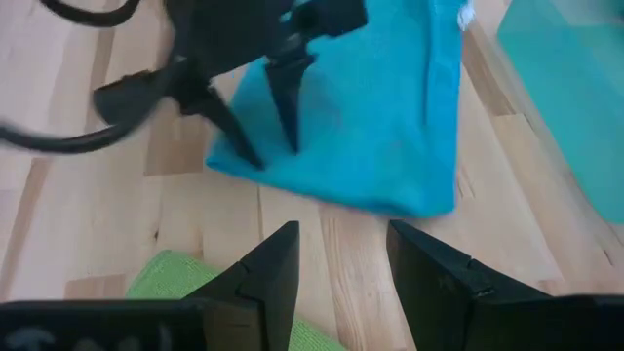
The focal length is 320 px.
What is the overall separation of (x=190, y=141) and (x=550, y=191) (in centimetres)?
31.0

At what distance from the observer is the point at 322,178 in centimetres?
25.7

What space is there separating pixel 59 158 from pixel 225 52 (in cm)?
17.0

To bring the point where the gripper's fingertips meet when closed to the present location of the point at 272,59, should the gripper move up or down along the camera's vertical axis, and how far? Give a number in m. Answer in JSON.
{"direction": "up", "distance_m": 0.100}

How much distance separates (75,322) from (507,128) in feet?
1.118

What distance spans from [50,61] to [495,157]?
41.9 cm

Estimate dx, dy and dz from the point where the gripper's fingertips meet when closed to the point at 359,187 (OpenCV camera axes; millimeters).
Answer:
(27, -10, 147)

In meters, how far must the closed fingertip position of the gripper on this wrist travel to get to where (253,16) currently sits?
0.138

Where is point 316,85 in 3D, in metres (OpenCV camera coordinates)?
(0.004, -0.087, 0.298)

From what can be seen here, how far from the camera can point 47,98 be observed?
27.4 centimetres

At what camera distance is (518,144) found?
28.8cm

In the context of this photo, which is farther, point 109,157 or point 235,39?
point 109,157

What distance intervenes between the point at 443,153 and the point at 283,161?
0.140 m

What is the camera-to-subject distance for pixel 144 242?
226 millimetres

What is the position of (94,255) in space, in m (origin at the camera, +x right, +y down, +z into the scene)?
(-0.154, 0.055, 0.220)

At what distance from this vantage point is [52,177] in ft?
0.796

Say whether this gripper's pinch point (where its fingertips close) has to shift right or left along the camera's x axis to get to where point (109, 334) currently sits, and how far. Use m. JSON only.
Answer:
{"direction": "left", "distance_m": 0.034}

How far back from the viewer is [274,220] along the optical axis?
0.241 metres

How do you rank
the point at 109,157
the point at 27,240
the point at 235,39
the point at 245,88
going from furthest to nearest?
the point at 245,88, the point at 109,157, the point at 27,240, the point at 235,39

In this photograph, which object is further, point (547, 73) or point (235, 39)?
point (547, 73)

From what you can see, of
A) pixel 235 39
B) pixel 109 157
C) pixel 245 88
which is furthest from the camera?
pixel 245 88

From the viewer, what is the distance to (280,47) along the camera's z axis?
0.697 ft

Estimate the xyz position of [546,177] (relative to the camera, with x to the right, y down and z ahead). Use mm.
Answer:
(205, 1, 275)

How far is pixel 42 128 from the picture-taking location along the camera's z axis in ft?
0.857

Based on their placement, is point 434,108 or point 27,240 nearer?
point 27,240

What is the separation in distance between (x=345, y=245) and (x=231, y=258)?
3.30 inches

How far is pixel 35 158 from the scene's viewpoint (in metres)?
0.248
